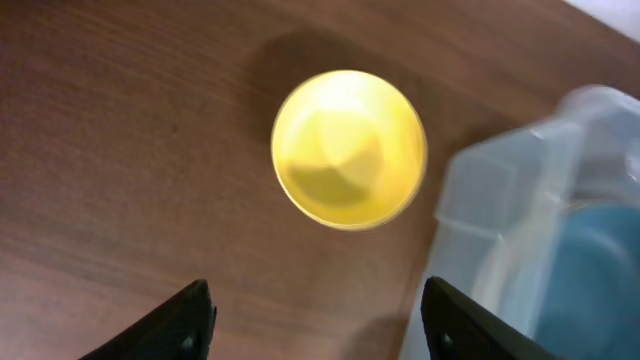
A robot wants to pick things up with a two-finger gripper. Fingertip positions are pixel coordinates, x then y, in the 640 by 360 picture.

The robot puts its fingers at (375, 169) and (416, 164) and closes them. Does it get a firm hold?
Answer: No

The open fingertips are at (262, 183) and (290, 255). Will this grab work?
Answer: No

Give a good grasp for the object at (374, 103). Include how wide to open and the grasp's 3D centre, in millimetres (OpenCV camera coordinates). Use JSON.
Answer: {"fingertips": [[340, 152], [374, 231]], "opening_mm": 71, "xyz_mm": [30, 10, 267]}

